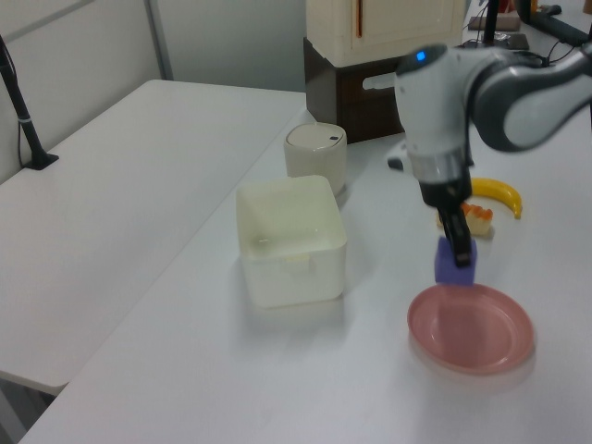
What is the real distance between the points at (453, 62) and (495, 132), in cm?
11.5
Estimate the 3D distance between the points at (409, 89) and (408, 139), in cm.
8.7
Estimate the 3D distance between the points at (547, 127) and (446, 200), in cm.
19.4
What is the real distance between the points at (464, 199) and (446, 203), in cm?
2.8
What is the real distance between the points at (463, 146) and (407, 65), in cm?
14.1
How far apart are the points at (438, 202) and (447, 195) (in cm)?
1.7
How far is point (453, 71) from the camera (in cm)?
73.0
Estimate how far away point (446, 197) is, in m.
0.82
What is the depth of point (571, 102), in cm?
66.4
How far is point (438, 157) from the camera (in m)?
0.78
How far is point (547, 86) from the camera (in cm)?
65.3
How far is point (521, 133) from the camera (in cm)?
66.8
